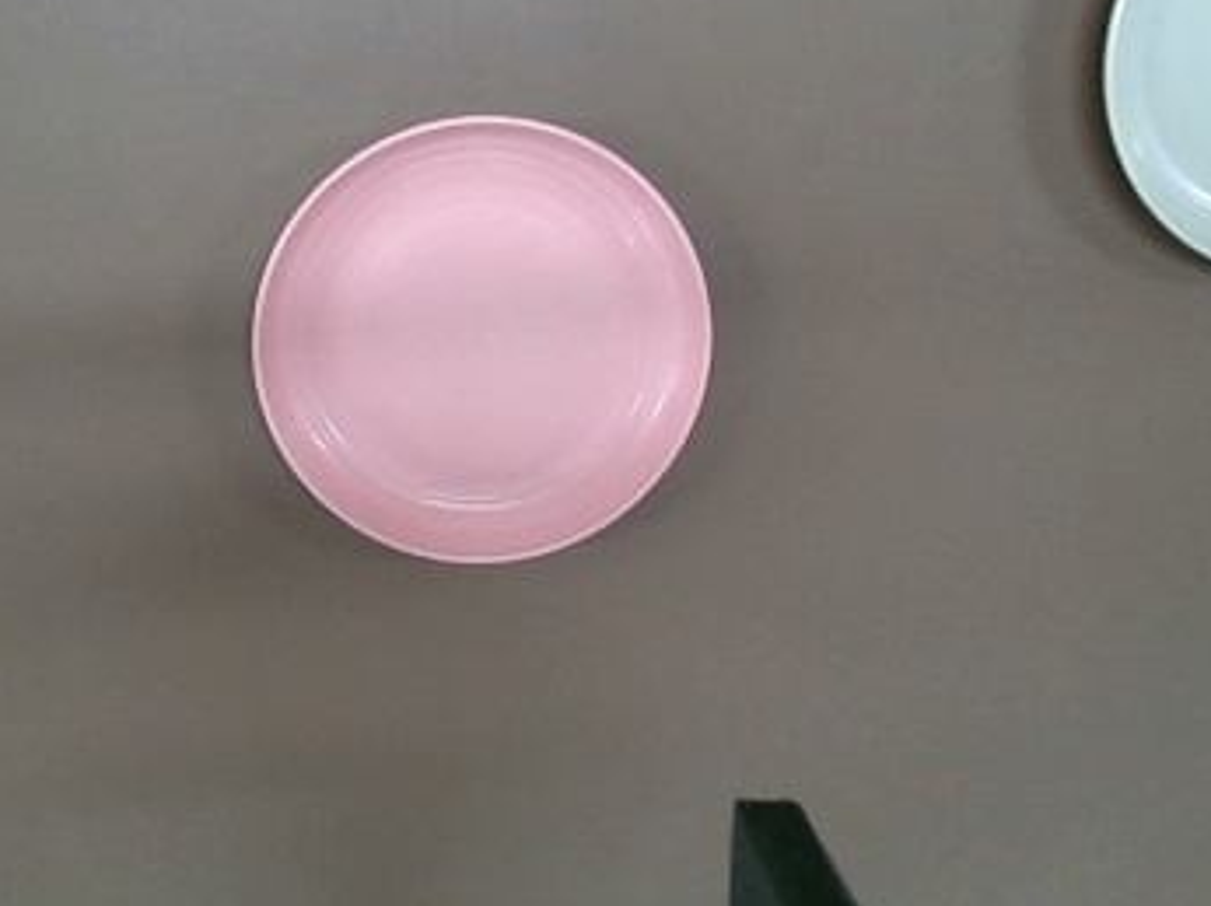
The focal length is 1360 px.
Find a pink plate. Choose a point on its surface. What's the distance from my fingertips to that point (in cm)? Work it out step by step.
Where the fingertips would meet: at (335, 832), depth ≈ 16.4 cm
Pink plate: at (484, 320), depth ≈ 60.4 cm
Ahead = object depth − fingertip depth = 60.4 − 16.4 = 44.0 cm
Right of the fingertips ≈ 3.9 cm
Down from the fingertips ≈ -6.2 cm
Straight-line distance = √(ahead² + right² + down²) = √(44.0² + 3.9² + (-6.2)²) = 44.6 cm
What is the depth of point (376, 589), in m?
0.63
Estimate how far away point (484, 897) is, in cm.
66.8
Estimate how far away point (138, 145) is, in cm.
58.3
